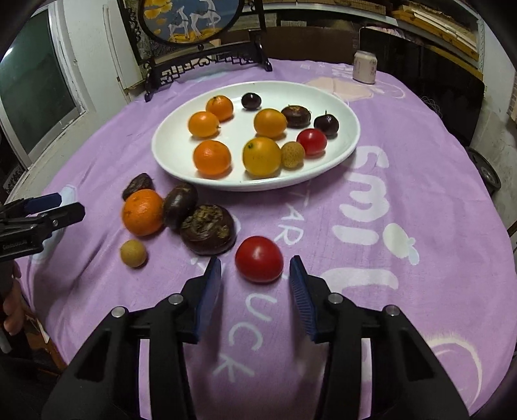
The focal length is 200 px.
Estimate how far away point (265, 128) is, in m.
0.211
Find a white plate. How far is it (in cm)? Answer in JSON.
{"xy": [173, 145], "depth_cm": 23.1}
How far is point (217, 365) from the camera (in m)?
0.098
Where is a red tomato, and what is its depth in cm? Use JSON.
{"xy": [259, 260], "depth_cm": 12.0}
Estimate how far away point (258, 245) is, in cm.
12.5
